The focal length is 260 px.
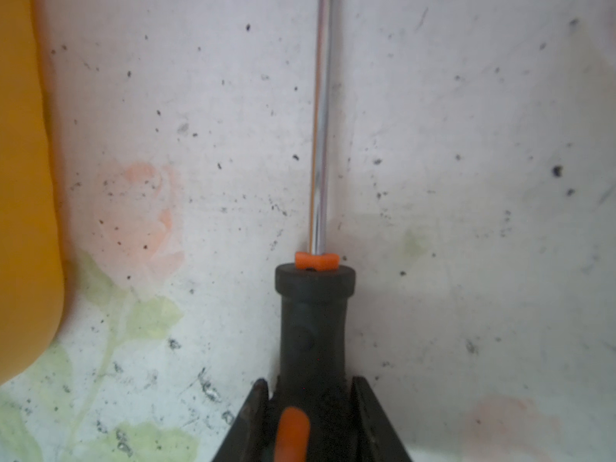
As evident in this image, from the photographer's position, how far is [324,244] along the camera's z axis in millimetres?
87

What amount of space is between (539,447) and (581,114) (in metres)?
0.104

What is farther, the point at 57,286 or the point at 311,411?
the point at 57,286

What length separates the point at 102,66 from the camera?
9.8 centimetres

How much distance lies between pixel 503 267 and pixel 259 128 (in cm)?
9.4

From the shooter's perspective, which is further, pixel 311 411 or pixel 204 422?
pixel 204 422

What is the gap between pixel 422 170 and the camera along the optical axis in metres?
0.085

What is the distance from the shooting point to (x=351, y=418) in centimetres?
8.0

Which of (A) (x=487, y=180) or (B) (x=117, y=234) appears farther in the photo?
(B) (x=117, y=234)

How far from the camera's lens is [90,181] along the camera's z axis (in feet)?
0.342

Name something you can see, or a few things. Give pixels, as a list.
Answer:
- slim screwdriver (313, 319)

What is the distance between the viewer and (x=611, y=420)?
8.3 cm

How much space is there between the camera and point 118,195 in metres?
0.103

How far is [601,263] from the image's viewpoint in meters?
0.080

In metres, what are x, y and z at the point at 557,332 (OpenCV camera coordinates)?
(0.083, 0.031, 0.083)

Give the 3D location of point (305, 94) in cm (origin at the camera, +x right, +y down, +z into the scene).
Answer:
(-0.1, -4.3, 8.8)

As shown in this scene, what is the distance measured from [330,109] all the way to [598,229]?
91mm

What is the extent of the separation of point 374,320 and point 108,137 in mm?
120
